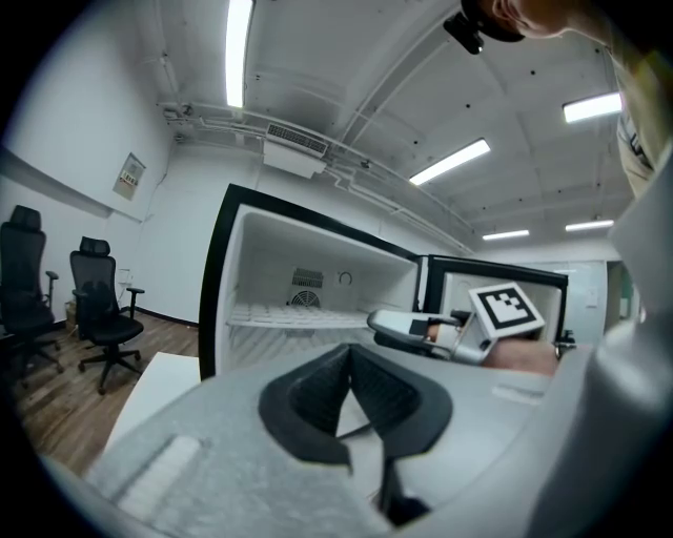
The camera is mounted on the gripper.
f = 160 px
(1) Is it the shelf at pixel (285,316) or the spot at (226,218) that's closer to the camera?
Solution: the spot at (226,218)
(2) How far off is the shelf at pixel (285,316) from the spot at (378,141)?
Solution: 10.3 ft
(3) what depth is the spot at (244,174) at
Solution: 7.3 ft
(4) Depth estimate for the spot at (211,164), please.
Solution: 6.4 ft
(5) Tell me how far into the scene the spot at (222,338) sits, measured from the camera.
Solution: 0.5 ft
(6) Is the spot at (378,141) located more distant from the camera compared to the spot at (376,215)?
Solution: nope
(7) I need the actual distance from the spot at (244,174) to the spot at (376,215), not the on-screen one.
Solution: 8.8 ft
